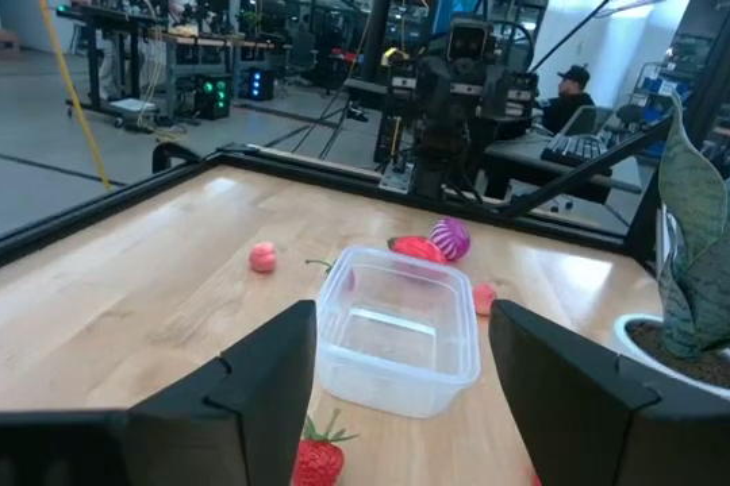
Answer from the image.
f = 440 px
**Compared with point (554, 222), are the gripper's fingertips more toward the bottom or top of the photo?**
bottom

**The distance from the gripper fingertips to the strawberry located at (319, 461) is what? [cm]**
16.8

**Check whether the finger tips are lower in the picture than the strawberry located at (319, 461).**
no

